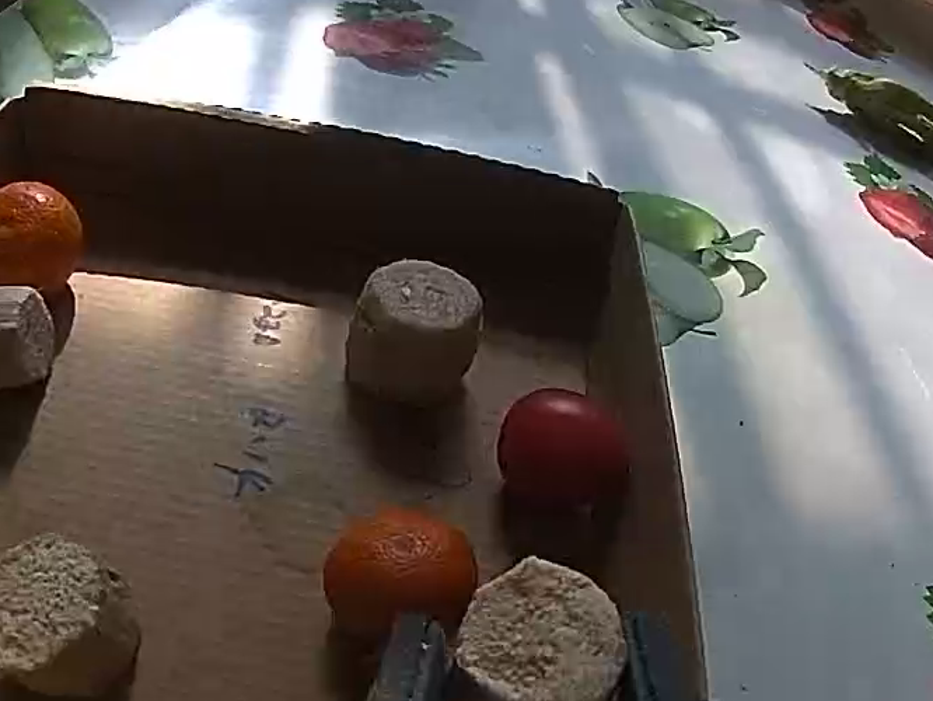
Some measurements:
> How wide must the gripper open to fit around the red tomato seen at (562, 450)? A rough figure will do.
about 3 cm
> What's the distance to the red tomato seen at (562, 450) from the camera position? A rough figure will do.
about 20 cm
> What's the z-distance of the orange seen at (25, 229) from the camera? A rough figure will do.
about 20 cm
